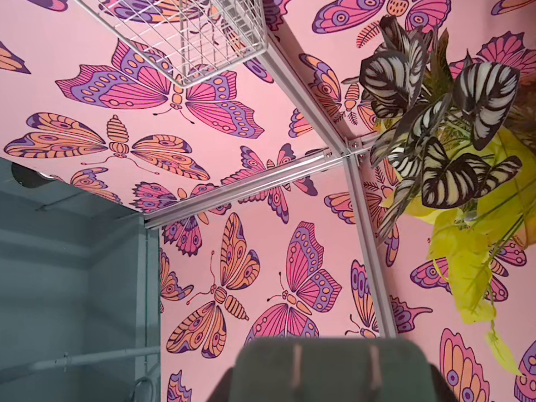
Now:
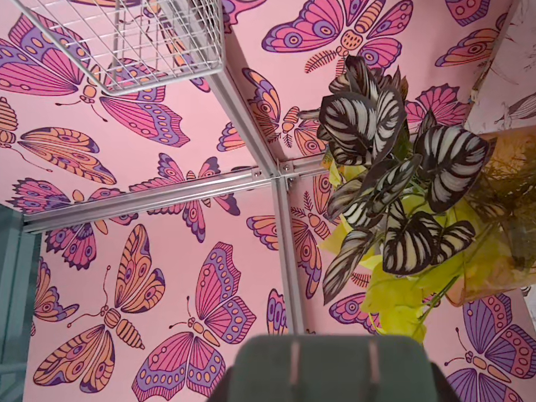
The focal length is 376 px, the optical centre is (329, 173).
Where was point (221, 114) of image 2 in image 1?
[287, 101]
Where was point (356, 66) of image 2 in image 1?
[391, 25]
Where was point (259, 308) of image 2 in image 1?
[344, 278]
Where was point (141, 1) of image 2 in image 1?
[204, 11]
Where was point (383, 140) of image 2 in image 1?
[413, 86]
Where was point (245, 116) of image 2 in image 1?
[309, 100]
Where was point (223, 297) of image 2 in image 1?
[310, 271]
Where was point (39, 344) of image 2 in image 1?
[168, 319]
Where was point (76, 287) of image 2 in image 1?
[190, 271]
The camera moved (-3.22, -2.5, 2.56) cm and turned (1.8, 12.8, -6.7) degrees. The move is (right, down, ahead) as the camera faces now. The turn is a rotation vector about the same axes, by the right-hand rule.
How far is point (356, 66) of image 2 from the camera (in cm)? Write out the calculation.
Same point in image 1: (391, 25)
Lens distortion: small, but non-square pixels can throw off triangulation
Estimated depth: about 33.4 cm
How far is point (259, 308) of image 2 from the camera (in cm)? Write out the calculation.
Same point in image 1: (344, 278)
Lens distortion: small, but non-square pixels can throw off triangulation
Estimated depth: about 74.0 cm
